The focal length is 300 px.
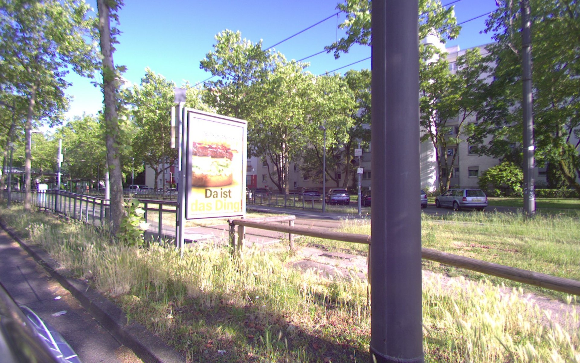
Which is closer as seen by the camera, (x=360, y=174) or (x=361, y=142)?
(x=361, y=142)

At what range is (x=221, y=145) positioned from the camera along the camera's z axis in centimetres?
585

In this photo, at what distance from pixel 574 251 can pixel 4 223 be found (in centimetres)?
1730

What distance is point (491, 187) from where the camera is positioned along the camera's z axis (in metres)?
36.7

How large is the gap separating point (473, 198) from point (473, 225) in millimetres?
10787

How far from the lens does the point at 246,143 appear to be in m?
6.35

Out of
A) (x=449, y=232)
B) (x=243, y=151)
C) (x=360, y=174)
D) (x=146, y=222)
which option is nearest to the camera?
(x=146, y=222)

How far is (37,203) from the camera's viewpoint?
15188 mm

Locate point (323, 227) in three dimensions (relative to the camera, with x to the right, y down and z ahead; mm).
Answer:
(1379, 1636, 10882)

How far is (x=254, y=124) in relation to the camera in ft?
92.6

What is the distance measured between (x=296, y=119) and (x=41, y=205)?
1847 centimetres

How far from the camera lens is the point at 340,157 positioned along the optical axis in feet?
160

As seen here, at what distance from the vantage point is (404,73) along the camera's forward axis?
1928 mm

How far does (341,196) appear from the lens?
25828mm

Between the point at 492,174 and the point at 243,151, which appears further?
the point at 492,174

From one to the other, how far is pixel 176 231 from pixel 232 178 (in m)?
4.50

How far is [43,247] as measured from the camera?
6653 mm

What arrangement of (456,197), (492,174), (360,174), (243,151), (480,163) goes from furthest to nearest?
1. (360,174)
2. (480,163)
3. (492,174)
4. (456,197)
5. (243,151)

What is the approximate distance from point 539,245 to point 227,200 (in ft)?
20.9

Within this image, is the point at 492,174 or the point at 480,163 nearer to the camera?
the point at 492,174

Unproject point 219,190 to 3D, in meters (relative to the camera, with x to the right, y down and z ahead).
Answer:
(-1.27, 0.19, 5.80)

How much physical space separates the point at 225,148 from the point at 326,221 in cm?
765

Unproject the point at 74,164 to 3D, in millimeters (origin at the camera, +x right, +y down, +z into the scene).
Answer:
(-45616, -3394, 65158)
